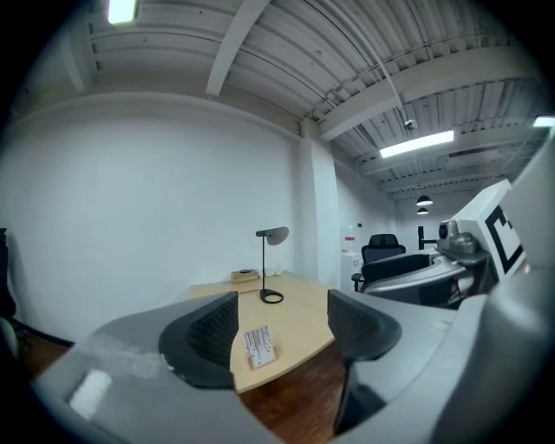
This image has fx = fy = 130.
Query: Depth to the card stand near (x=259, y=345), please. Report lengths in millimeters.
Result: Somewhere near 321 millimeters.
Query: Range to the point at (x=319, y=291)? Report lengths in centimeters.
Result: Approximately 86.4 centimeters.
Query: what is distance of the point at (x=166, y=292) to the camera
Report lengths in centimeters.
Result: Approximately 81.2 centimeters.
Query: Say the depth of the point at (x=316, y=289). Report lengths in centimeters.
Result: About 91.4 centimeters.
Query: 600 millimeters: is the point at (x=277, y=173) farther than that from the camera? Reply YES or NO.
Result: YES.
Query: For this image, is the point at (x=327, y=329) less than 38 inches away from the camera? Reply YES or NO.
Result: YES.
